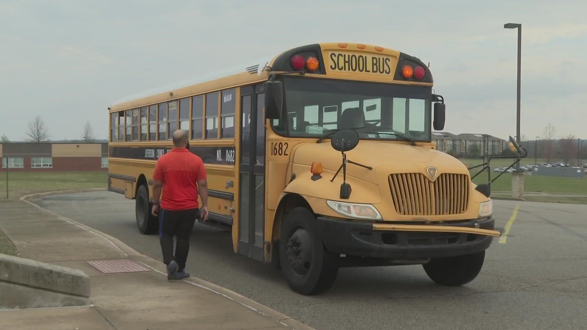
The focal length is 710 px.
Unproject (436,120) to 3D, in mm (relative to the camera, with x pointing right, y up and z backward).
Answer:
(1817, 570, -9014)

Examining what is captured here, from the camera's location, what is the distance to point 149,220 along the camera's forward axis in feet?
41.9

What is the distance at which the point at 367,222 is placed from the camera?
6965mm

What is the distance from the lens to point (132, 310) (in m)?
6.28

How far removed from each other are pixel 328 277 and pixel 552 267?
13.8ft

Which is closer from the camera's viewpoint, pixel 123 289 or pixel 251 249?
pixel 123 289

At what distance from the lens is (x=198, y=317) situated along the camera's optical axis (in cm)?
608

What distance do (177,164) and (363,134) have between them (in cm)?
220

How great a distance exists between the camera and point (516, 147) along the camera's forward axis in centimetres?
807

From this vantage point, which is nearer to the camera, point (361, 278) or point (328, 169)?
point (328, 169)

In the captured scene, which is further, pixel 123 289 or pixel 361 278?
pixel 361 278

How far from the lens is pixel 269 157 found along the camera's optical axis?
8358mm

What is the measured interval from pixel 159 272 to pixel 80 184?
31.0m

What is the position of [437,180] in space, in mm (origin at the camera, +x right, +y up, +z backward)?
(1471, -163, -7227)

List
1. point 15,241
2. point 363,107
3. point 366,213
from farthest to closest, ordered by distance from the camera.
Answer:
point 15,241 → point 363,107 → point 366,213

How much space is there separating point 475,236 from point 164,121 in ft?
21.9

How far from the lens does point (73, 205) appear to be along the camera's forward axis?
21.6 m

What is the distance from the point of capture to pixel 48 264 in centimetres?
637

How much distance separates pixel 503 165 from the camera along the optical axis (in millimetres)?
13087

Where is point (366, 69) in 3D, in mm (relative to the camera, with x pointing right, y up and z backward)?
(894, 1174, -8684)

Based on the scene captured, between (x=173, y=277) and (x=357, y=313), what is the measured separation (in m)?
2.15

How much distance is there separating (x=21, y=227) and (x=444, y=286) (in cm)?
840

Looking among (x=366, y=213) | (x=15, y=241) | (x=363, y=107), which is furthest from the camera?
(x=15, y=241)
